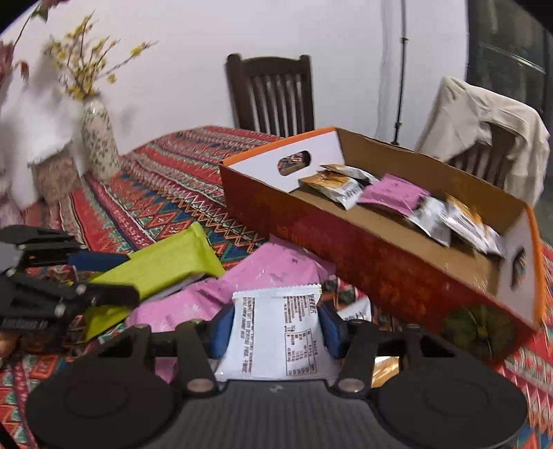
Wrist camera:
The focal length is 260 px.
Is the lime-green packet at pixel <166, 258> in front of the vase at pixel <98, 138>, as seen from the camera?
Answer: yep
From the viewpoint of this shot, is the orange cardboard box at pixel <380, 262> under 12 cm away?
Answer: nope
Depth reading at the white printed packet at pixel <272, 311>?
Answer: 12.8 cm
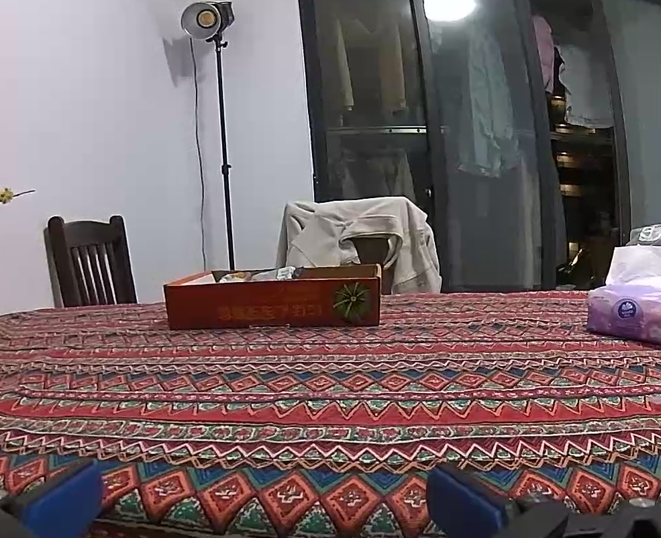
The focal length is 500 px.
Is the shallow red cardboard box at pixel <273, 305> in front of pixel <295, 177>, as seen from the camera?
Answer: yep
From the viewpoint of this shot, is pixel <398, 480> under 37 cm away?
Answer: yep
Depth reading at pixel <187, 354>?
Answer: 57.9 cm
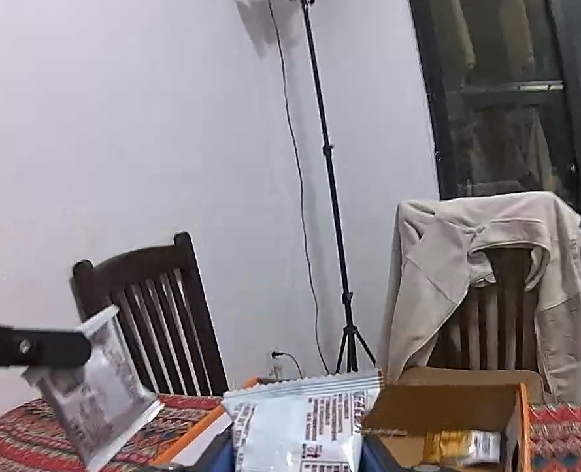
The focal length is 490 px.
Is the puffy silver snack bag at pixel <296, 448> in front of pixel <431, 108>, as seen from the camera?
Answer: yep
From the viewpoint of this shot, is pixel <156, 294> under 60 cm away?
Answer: nope
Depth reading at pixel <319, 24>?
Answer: 179.2 cm
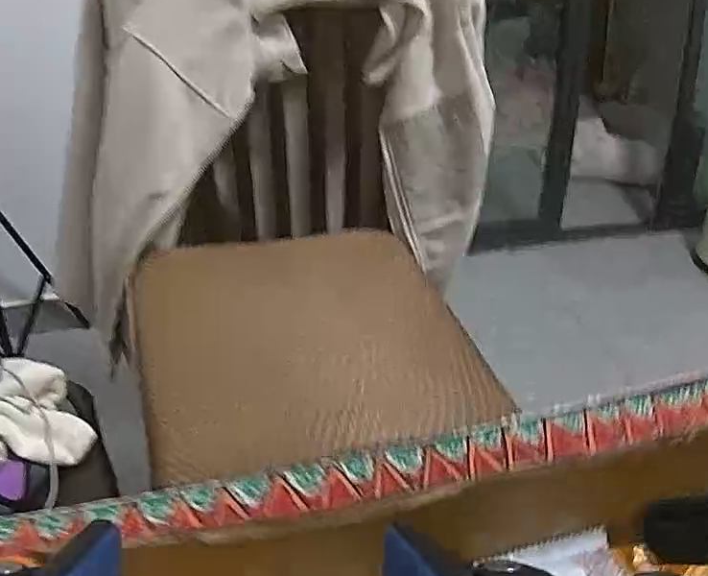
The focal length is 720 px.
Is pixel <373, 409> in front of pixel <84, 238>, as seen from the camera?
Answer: yep
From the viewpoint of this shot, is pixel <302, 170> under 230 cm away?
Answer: yep
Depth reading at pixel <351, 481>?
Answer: 32.3 cm
